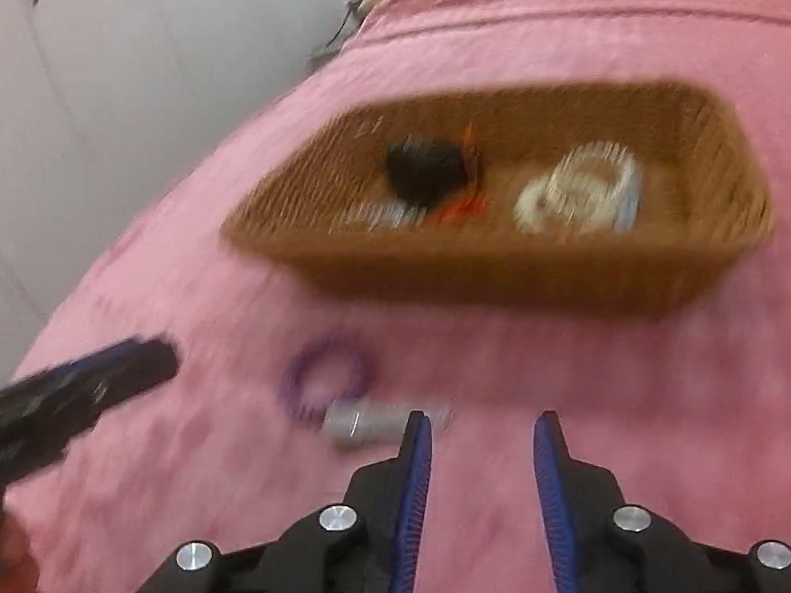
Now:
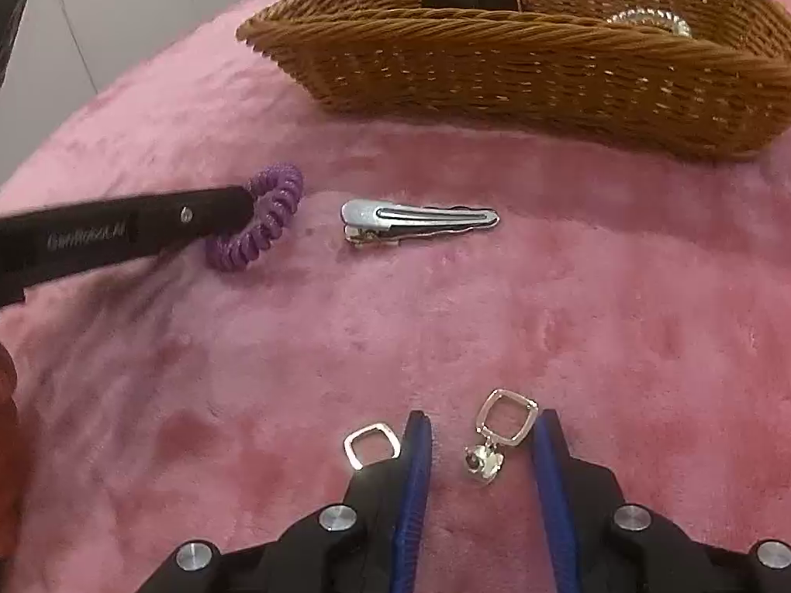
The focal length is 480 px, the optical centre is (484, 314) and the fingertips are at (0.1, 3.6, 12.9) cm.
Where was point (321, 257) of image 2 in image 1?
[315, 448]
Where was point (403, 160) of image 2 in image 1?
[377, 352]
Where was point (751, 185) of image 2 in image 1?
[694, 333]
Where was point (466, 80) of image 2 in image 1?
[420, 274]
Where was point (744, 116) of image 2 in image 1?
[675, 282]
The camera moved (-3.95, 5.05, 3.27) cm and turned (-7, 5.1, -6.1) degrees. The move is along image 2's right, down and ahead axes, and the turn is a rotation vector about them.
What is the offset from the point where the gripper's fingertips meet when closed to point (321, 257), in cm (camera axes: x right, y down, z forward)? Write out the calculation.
Same point in image 1: (315, 448)
Lens distortion: too large to triangulate
Estimated depth: about 16.5 cm
Right of the camera: about -5.9 cm
Down from the camera: about -2.1 cm
From the fingertips = (right, down, depth) - fingertips = (-5.9, -2.1, 16.5) - (0.1, 3.6, 12.9) = (-6.0, -5.7, 3.6) cm
Between the fingers? no
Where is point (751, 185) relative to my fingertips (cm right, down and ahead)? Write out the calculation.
Same point in image 1: (694, 333)
Lens distortion: too large to triangulate
Estimated depth: about 18.2 cm
Right of the camera: about 11.7 cm
Down from the camera: about -5.7 cm
From the fingertips = (right, down, depth) - fingertips = (11.7, -5.7, 18.2) - (0.1, 3.6, 12.9) = (11.6, -9.3, 5.3) cm
Between the fingers? no
